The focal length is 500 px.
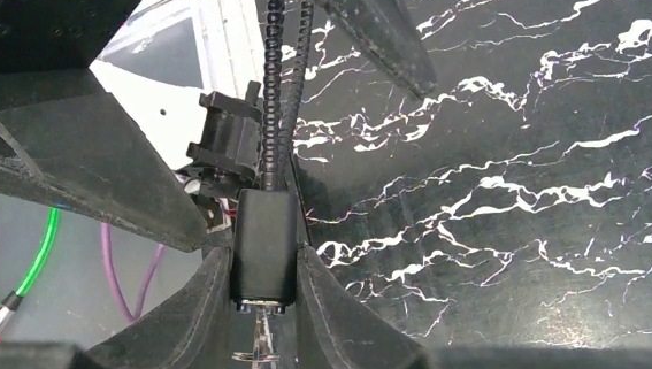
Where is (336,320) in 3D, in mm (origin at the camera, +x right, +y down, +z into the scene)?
(2, 24, 90)

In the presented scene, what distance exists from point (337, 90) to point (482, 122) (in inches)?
6.24

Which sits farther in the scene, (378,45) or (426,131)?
(426,131)

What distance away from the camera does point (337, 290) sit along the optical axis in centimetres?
10.6

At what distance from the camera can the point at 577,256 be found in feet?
1.489

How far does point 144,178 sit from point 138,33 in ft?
1.975

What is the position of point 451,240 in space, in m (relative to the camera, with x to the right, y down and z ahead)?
(0.116, 0.053, 0.485)

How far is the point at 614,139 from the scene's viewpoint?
476mm

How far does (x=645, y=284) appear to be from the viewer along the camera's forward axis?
1.427 ft

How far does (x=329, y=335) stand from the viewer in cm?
8.4

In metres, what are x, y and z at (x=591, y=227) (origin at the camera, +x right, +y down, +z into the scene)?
(0.228, 0.037, 0.458)

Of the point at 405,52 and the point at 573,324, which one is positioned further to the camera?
the point at 573,324

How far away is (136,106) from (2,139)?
0.888ft

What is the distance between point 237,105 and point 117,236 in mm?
274

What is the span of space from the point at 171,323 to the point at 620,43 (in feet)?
1.767

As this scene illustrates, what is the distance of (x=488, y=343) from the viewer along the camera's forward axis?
0.451m

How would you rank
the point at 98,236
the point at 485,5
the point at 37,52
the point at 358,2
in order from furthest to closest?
the point at 98,236
the point at 485,5
the point at 37,52
the point at 358,2

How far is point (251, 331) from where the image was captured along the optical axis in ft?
1.660

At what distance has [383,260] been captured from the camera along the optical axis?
0.497 m

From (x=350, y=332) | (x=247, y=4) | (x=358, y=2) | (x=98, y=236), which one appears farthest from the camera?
(x=247, y=4)

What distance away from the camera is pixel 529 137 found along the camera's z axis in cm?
49.6

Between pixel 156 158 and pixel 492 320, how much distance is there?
0.372 m

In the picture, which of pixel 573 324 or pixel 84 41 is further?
pixel 573 324
